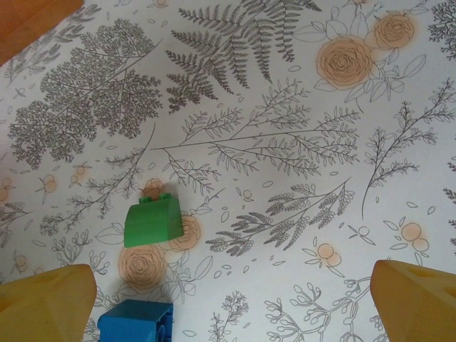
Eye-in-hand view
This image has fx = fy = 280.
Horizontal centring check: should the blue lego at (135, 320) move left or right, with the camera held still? right
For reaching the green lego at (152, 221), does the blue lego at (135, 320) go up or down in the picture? up
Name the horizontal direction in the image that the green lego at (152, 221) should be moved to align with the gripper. right
